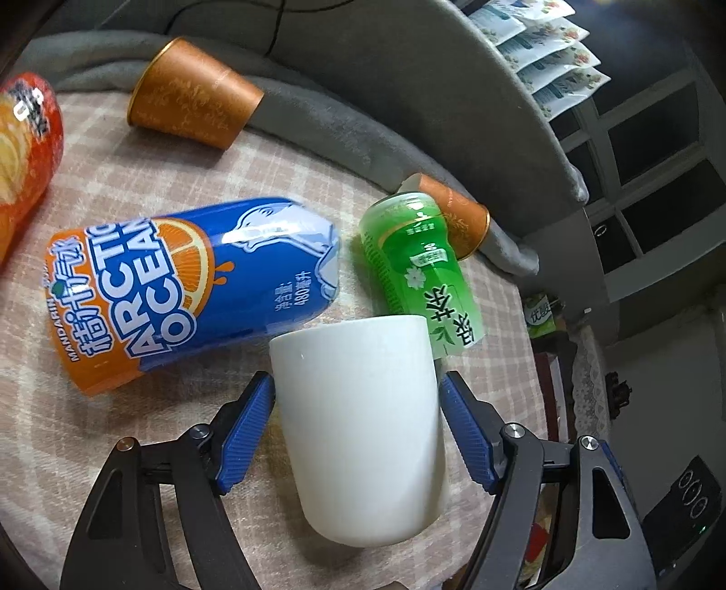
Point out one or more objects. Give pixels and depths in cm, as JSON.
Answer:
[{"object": "plain white cup", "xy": [363, 431], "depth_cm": 8.3}, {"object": "green cup", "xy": [418, 268], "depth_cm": 17.7}]

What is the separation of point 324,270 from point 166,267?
0.203 feet

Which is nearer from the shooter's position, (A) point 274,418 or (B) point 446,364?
(A) point 274,418

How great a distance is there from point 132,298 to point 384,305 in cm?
17.4

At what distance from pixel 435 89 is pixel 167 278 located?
0.894 ft

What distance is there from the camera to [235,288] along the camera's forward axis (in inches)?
3.48

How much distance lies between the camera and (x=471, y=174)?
12.08 inches

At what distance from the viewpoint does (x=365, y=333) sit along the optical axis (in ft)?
0.29

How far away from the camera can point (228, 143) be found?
15.0 cm

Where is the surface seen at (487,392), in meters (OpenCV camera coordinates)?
(0.136, 0.095, 0.260)

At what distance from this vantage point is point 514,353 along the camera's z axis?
1.099 ft

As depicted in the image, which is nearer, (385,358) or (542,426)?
(385,358)

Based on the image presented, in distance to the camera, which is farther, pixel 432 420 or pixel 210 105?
pixel 210 105

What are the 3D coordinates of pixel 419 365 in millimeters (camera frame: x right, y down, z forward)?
(22, 23, 97)

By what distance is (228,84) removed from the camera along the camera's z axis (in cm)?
12.0

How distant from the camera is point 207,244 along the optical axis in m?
0.08

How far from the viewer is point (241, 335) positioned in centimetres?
9.9

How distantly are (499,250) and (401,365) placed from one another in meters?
0.33
